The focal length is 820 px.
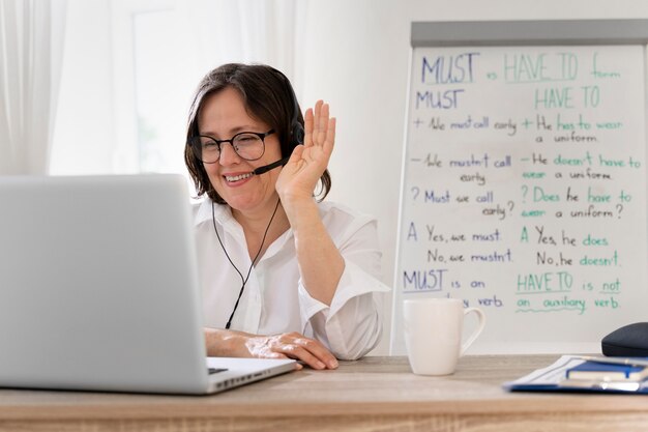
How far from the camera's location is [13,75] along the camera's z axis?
254cm

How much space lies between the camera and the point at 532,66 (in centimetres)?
267

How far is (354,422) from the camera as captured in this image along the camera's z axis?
0.86 m

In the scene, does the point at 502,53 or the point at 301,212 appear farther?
the point at 502,53

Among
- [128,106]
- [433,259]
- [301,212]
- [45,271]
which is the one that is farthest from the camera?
[128,106]

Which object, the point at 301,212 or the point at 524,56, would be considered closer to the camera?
the point at 301,212

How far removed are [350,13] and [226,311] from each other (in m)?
1.52

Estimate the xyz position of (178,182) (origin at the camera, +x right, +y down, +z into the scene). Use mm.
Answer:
(-155, -35, 875)

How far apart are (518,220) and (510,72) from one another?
48 cm

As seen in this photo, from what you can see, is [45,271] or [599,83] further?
[599,83]

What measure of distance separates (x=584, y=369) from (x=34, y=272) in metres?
0.64

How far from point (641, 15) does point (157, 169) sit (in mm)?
1829

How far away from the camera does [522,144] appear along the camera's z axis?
8.73 ft

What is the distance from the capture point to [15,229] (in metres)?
0.93

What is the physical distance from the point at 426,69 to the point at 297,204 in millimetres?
1296

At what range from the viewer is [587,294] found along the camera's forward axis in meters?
2.61

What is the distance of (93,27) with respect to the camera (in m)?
3.04

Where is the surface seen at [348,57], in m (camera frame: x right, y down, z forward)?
(0.09, -0.56, 2.91)

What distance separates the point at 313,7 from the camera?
294 centimetres

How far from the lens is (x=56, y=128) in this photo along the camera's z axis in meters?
2.91

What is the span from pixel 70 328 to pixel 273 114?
0.96 m

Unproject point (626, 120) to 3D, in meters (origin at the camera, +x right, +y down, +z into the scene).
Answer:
(0.98, -0.31, 2.65)

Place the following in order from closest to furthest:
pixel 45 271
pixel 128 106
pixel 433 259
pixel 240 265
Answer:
1. pixel 45 271
2. pixel 240 265
3. pixel 433 259
4. pixel 128 106
